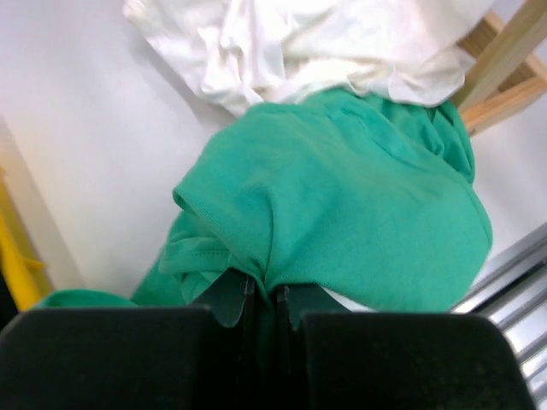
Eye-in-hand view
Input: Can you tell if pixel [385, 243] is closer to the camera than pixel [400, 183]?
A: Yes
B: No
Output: A
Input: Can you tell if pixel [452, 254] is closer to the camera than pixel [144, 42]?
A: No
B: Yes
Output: B
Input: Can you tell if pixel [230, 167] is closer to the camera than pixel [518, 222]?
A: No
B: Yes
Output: B
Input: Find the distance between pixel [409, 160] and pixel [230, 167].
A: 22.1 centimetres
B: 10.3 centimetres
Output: B
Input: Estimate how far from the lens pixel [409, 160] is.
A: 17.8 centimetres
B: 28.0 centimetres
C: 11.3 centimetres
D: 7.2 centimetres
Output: A
